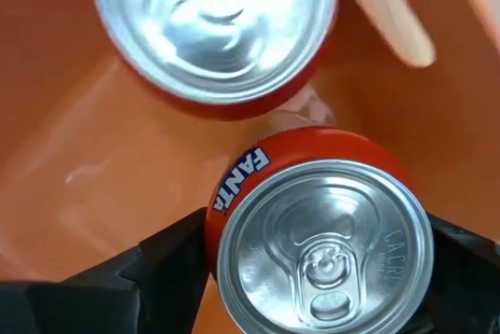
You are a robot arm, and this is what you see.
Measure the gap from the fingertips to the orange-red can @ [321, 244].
About 0.033 m.
